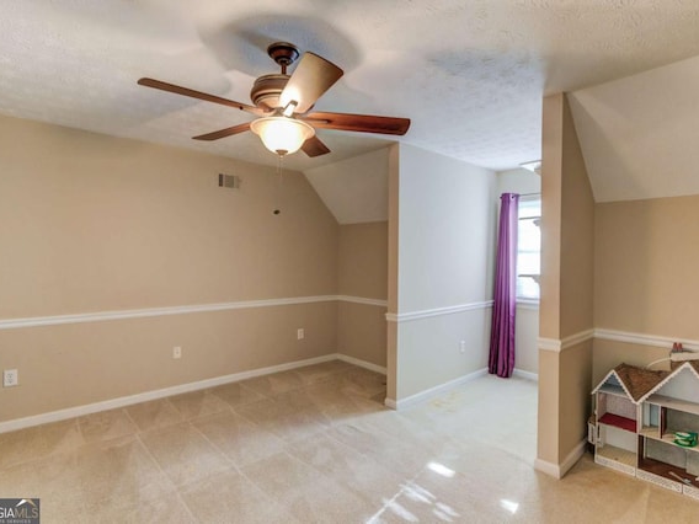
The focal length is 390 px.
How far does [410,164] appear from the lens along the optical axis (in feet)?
11.8

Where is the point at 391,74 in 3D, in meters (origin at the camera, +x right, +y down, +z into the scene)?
(0.25, -1.08, 2.21)

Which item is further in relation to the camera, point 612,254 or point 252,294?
point 252,294

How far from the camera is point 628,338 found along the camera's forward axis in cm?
275

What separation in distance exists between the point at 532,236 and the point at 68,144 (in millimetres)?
4685

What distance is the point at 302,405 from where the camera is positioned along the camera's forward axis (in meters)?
3.63

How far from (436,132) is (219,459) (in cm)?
297

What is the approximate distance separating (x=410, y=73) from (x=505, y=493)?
252 cm

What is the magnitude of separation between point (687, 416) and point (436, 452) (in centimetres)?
166

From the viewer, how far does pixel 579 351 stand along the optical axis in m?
2.70

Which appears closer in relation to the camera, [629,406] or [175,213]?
[629,406]

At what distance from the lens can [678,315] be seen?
2565 mm

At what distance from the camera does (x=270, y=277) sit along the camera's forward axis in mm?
4598

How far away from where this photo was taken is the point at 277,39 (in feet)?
6.16

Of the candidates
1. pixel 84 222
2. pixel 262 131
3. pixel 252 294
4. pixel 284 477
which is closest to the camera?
pixel 262 131

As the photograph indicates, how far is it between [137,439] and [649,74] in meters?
4.13

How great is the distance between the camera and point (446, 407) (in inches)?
141

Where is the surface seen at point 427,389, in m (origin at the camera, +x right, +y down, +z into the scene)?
(0.78, 1.27, 3.83)

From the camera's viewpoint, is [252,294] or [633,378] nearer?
[633,378]

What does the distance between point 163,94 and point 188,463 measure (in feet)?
8.09

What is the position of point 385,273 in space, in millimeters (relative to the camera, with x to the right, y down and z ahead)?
(434, 137, 4566)

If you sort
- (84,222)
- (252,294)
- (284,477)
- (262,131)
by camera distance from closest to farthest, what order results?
(262,131) → (284,477) → (84,222) → (252,294)

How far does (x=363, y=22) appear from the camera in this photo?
1.72 metres
